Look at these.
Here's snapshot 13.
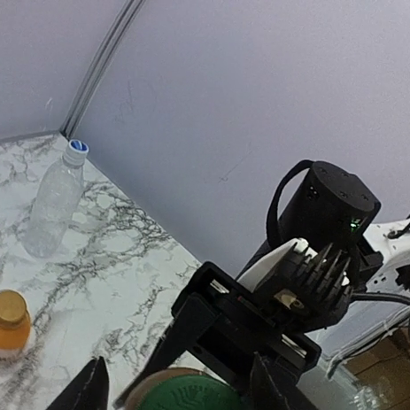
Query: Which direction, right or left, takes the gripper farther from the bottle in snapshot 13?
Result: right
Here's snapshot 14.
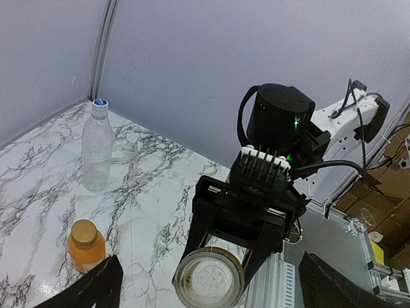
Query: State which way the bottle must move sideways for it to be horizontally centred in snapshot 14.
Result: right
